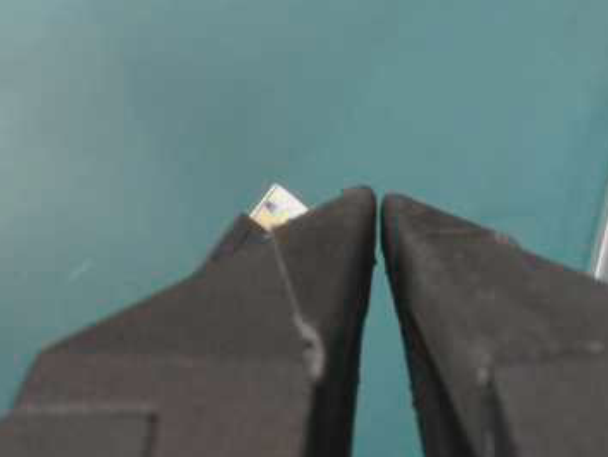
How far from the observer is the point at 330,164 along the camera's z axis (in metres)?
0.286

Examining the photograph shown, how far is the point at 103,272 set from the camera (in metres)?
0.256

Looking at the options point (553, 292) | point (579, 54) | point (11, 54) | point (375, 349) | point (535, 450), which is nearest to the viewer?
point (535, 450)

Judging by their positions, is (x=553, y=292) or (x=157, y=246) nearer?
(x=553, y=292)

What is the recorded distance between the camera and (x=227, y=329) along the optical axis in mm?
88

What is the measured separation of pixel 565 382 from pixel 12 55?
9.25 inches

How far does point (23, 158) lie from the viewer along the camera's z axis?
270 millimetres

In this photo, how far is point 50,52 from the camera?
0.950ft

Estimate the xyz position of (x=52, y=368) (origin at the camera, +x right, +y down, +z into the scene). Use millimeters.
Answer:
(-18, 10, 80)

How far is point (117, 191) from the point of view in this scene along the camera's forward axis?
269 mm

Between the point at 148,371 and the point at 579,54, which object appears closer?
the point at 148,371

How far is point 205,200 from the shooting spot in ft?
0.895

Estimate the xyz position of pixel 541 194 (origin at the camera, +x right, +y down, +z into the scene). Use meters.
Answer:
(0.063, -0.009, 0.293)

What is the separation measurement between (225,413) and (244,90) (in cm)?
22.6

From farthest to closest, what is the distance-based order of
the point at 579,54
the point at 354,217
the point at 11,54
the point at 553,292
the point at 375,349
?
the point at 579,54 → the point at 11,54 → the point at 375,349 → the point at 354,217 → the point at 553,292

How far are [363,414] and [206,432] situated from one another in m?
0.177

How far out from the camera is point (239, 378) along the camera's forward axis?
78mm

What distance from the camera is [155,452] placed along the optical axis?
0.072 metres

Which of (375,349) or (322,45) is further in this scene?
(322,45)

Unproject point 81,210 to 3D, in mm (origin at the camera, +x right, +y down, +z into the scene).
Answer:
(-52, -4, 264)

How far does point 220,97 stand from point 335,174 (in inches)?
1.46

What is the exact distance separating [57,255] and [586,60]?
0.165 metres
